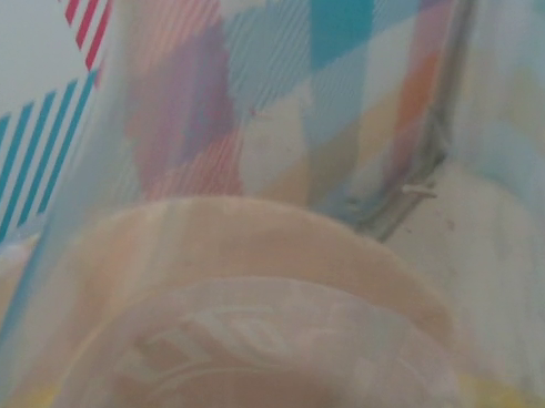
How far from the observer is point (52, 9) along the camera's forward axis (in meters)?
0.197

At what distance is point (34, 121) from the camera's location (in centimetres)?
21.8

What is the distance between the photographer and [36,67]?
20.5 centimetres

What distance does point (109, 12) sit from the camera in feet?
0.707

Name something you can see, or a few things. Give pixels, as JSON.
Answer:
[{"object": "clear bottle", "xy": [278, 283]}]

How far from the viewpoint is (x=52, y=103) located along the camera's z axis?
0.220 meters

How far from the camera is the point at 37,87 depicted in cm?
21.0

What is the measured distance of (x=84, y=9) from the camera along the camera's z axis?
0.207 m

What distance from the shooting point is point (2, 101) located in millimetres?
202
